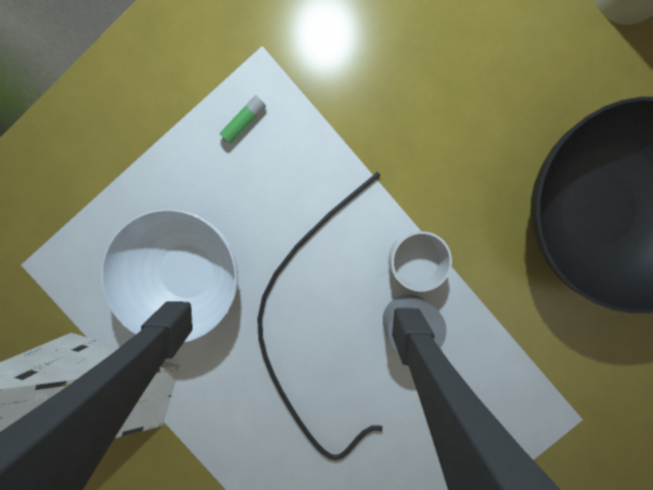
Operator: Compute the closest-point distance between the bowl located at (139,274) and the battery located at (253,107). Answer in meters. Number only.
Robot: 0.08
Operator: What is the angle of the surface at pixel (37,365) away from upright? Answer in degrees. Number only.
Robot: 0
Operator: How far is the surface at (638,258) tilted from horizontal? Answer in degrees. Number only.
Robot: 34
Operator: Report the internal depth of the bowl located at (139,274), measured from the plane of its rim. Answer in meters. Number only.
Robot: 0.04
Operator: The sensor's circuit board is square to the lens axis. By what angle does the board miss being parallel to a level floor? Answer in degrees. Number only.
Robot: 3
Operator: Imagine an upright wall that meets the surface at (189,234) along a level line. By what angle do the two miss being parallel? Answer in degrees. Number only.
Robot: 58
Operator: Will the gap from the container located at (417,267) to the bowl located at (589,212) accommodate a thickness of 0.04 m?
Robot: yes
